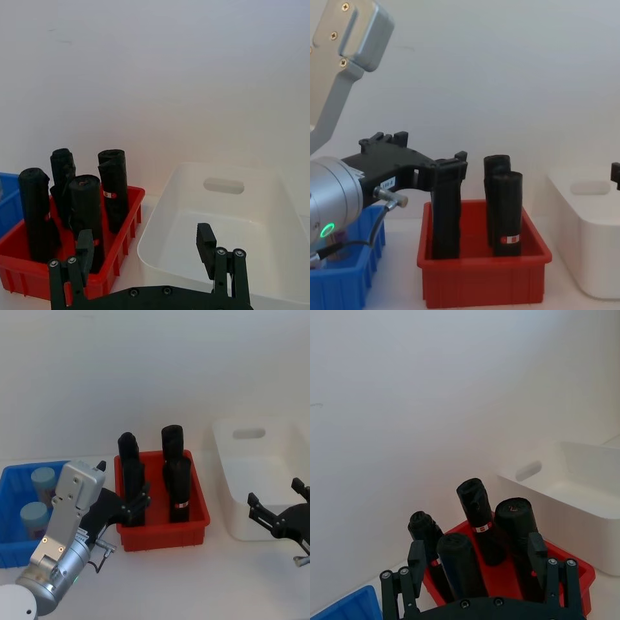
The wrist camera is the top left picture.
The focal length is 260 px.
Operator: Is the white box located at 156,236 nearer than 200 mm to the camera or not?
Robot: no
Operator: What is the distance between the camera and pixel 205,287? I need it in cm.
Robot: Looks like 25 cm.
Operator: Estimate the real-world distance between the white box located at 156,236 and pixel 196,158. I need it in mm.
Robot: It's about 228 mm.
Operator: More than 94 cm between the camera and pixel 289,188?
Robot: no
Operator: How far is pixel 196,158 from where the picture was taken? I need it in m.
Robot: The camera is 0.57 m from pixel 196,158.
